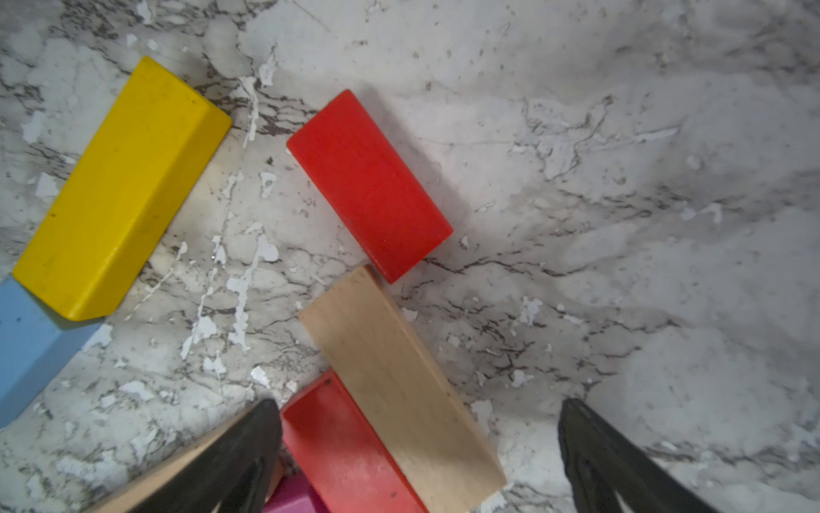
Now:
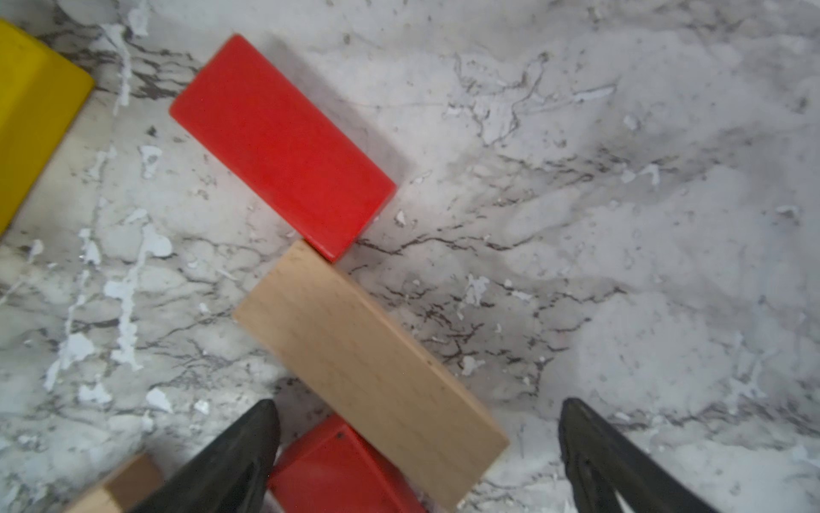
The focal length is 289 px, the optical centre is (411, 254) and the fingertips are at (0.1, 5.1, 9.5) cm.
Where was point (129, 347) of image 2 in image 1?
[241, 331]
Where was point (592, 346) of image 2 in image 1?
[640, 373]
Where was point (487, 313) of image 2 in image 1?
[538, 333]
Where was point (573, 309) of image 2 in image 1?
[623, 337]
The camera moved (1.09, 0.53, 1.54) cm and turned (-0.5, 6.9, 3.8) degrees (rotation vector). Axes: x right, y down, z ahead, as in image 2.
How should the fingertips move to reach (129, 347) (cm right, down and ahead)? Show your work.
Same point in image 1: (241, 331)
Lens distortion: small
Corrected for the turn = (241, 331) rotated by (0.5, -6.9, -3.8) degrees = (197, 348)
Parallax in x = 197 − 129 = 68 px
Pixels from centre = 197 − 411 = -214 px
Depth = (focal length × move right − pixels from centre × move ahead) / parallax = (289 × 1.09 − (-214) × 1.54) / 68 = (315.01 − (-329.56)) / 68 = 644.57 / 68 = 9.5 cm
Right of the camera ≈ -9.3 cm
Down from the camera ≈ 2.9 cm
From the fingertips = (right, down, depth) − fingertips = (-9.3, 2.9, 9.5) − (0.1, 5.1, 9.5) = (-9.4, -2.2, 0.0) cm
Is that point where the fingertips would close? no
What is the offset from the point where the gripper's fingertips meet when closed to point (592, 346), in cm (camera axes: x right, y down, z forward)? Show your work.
Same point in image 1: (640, 373)
Lens distortion: small
Corrected for the turn = (640, 373) rotated by (0.5, -6.9, -3.8) degrees = (594, 347)
Parallax in x = 594 − 592 = 2 px, too small to triangulate
Estimated depth ≈ 10.9 cm
Right of the camera ≈ 6.8 cm
Down from the camera ≈ 3.2 cm
From the fingertips = (right, down, depth) − fingertips = (6.8, 3.2, 10.9) − (0.1, 5.1, 9.5) = (6.7, -1.9, 1.4) cm
Is that point where the fingertips would close? no
